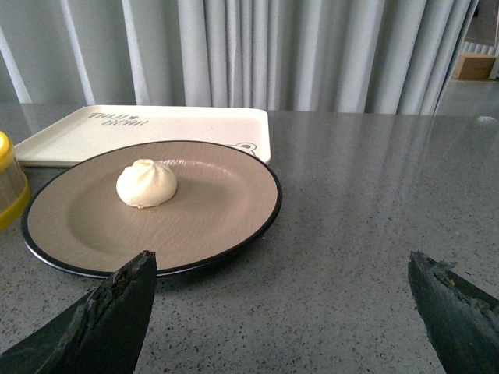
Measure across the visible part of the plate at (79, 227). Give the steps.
Real size ~ 21.3 cm
Edges: (25, 212), (280, 205)
Apparent size = sqrt((280 - 25)**2 + (212 - 205)**2) = 255 px
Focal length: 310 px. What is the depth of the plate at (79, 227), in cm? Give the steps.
Depth = focal length * real size / apparent size = 310 * 21.3 / 255 = 25.9 cm
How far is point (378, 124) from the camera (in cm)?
62.5
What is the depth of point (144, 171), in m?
0.298
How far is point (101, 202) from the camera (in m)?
0.306
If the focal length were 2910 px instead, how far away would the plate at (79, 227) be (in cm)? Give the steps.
Depth = focal length * real size / apparent size = 2910 * 21.3 / 255 = 243.1 cm
